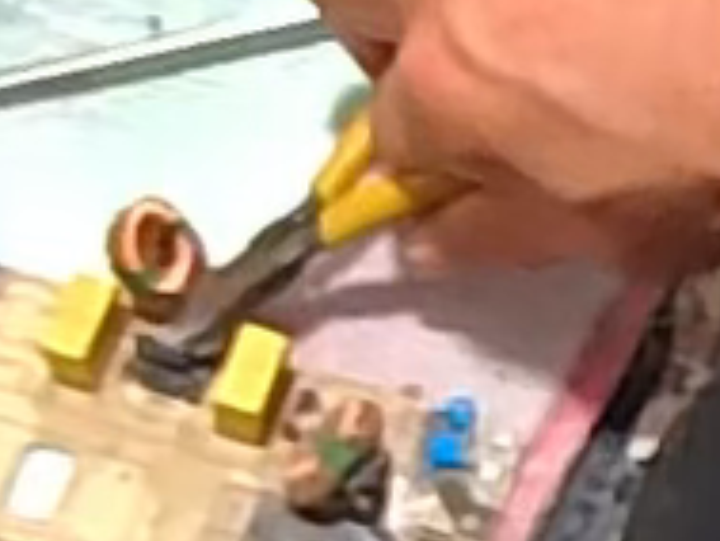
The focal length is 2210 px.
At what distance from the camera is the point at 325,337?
0.46 m

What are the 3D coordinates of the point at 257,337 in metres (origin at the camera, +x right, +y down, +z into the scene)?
(-0.020, 0.013, 0.437)

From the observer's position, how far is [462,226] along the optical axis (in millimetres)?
421

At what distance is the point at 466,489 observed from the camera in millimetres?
441

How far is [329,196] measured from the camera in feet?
1.44

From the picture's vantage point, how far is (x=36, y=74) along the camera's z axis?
0.48 m

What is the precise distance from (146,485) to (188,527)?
12mm

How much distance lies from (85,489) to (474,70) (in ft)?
0.41

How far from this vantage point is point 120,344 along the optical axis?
45.1 centimetres

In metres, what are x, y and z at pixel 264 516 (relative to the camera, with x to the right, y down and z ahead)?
(-0.018, 0.048, 0.434)

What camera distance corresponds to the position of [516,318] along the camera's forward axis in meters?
0.46

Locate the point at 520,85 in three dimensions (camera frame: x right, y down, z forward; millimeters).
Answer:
(27, -31, 371)

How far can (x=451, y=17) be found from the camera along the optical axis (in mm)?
378

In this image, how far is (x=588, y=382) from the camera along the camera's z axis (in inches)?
17.63

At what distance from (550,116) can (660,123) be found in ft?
0.06
